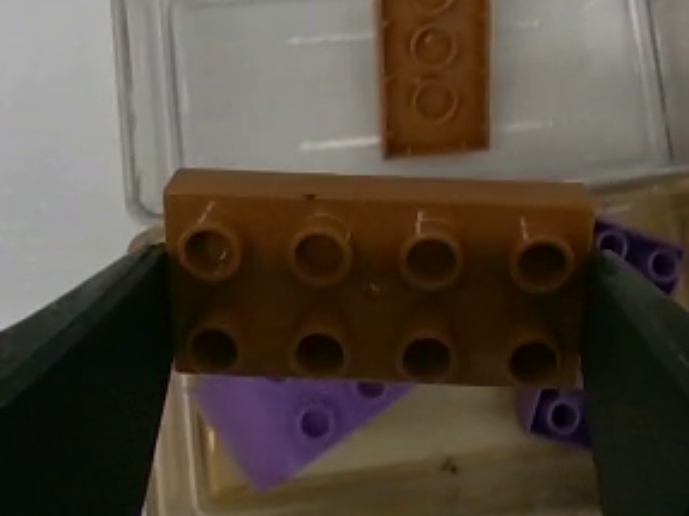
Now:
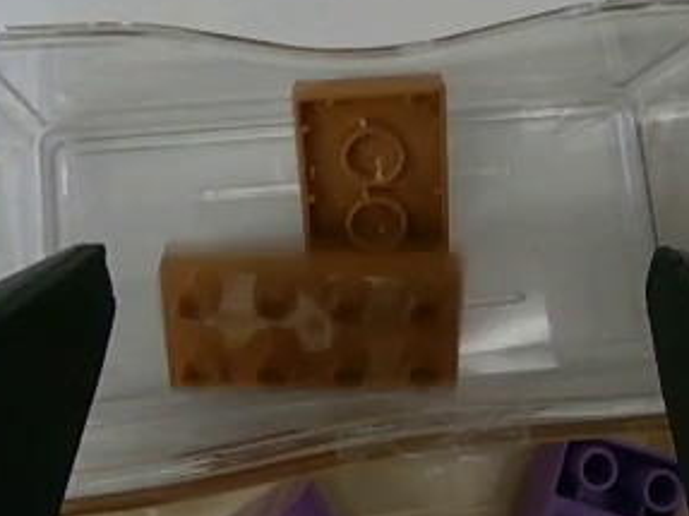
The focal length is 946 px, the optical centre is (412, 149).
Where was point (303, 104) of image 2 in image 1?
out of view
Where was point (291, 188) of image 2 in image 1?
[362, 33]
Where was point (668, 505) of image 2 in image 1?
[668, 276]
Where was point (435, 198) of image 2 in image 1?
[481, 27]
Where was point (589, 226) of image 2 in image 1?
[605, 68]
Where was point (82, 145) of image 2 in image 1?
out of view
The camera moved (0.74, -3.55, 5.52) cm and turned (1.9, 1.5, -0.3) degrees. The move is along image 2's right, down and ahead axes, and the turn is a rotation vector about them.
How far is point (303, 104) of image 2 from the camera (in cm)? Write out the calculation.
Same point in image 1: out of view, so can't triangulate
Depth by eye ~ 20.1 cm
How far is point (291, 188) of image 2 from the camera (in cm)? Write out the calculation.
Same point in image 1: (362, 33)
Lens distortion: small
With the camera's turn undone = (362, 33) rotated by (-1.9, -1.5, 0.3) degrees = (338, 64)
Shift in y = 64 - 188 = -124 px
Pixels from centre = 64 - 149 = -85 px
Depth = (focal length * move down - pixels from centre * move ahead) / shift = (946 * (-3.55) - (-85) * 5.52) / (-124) = (-3358.3 - (-469.2)) / (-124) = -2889.1 / (-124) = 23.3 cm
